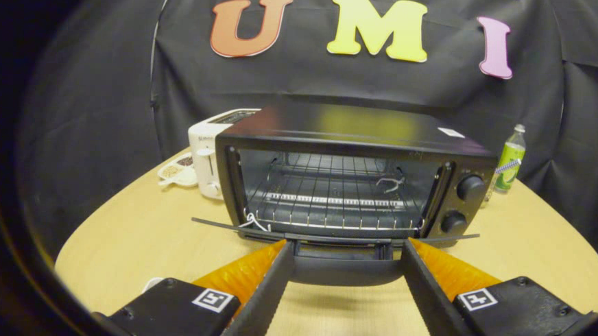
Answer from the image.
- Between the black toaster oven at (349, 136) and the white toaster at (206, 156), which is nearer the lens?
= black toaster oven
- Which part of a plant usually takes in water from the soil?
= The roots
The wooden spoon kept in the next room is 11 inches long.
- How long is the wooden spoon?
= The wooden spoon is 11 inches long.
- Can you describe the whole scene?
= A black toaster oven sits on a pale table, with a white toaster on its left and a green bottle on its right. Behind them is a black cloth backdrop with colourful letters on it. A gripper with orange fingertips reaches in from the bottom of the view.
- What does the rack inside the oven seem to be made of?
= Metal wire
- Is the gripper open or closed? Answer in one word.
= Open
- distance from camera to the surface at (376, 313)? Measure in mm. Leave out the unit.
= 186
- Could you work out the distance between the point at (177, 173) and the white toaster at (206, 156)? Measure in mm. Leave out the unit.
= 179
